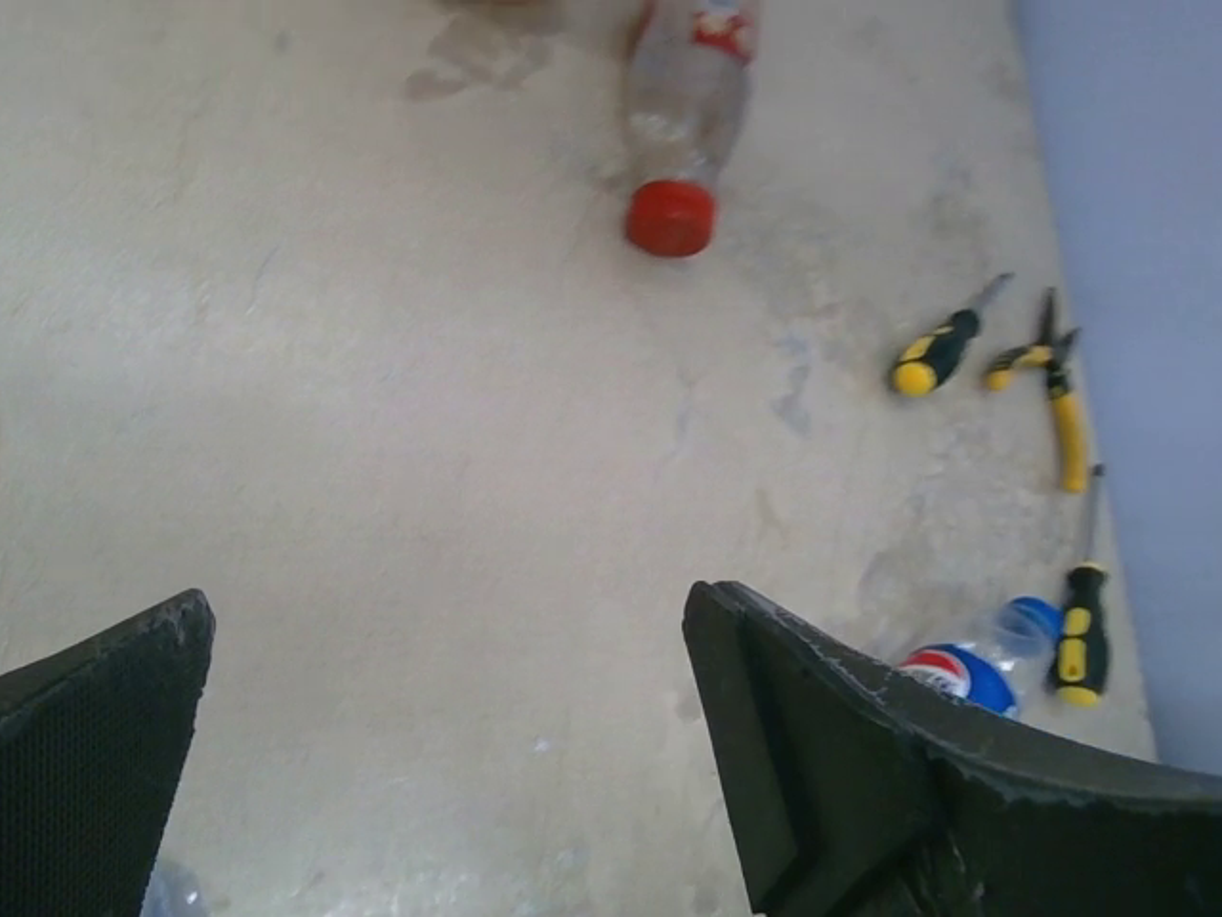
(1) To approach the yellow-and-black screwdriver at column 925, row 367, should a gripper at the image's centre head right or left in the picture?
Solution: Right.
(2) Placing cropped thumbnails of the red cap at column 671, row 205 and the yellow-and-black screwdriver at column 925, row 367 side by side in their original left-to-right order, which would be at the left end, the yellow-and-black screwdriver at column 925, row 367 or the red cap at column 671, row 205?
Solution: The red cap.
